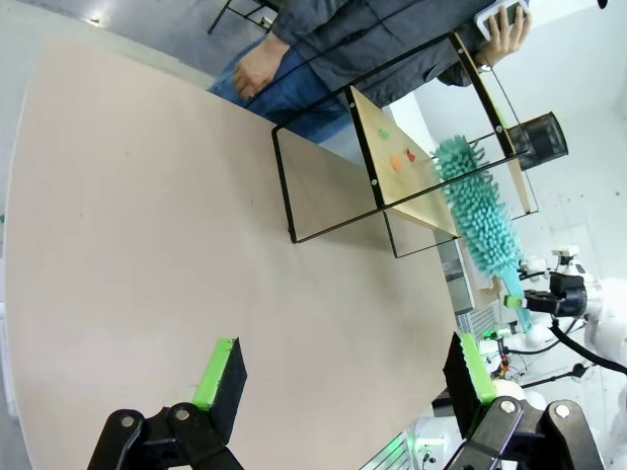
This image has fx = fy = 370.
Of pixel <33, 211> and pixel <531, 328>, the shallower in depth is pixel <33, 211>.
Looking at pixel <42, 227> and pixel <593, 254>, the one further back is pixel <593, 254>.
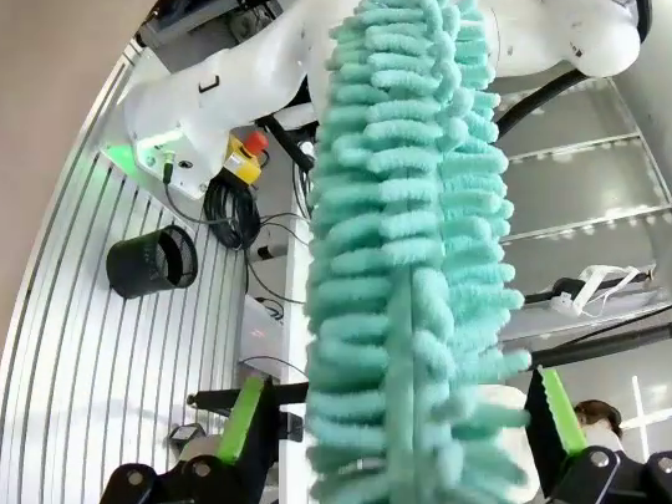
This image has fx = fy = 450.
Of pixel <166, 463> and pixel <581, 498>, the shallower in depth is pixel <581, 498>.
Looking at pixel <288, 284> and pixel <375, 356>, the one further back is pixel <288, 284>.
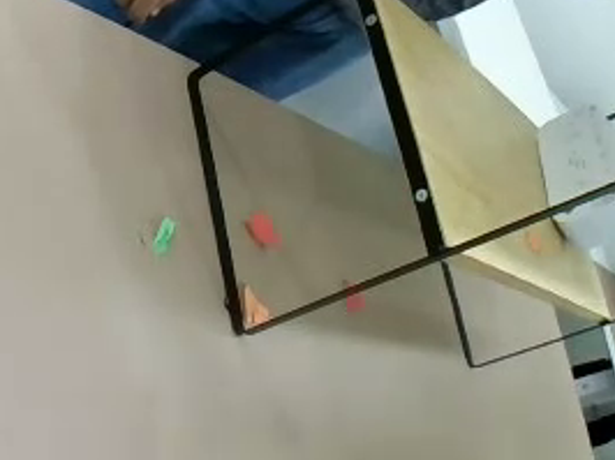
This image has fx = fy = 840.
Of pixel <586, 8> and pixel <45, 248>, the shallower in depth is pixel <45, 248>.
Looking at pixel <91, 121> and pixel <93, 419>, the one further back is pixel <91, 121>.
